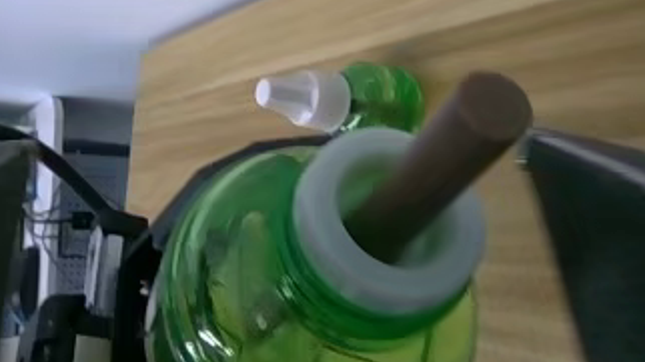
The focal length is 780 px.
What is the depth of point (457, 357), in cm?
9.7
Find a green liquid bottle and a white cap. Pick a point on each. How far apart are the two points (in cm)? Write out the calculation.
Green liquid bottle: pixel (361, 97), depth ≈ 36.3 cm
White cap: pixel (313, 101), depth ≈ 36.0 cm
Difference in the image plane ≈ 2.3 cm
Depth difference = 36.3 − 36.0 = 0.3 cm
Distance = √(difference in the image plane² + depth difference²) = √(2.3² + 0.3²) = 2.3 cm
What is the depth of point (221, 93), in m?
0.558
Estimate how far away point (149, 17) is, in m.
0.651
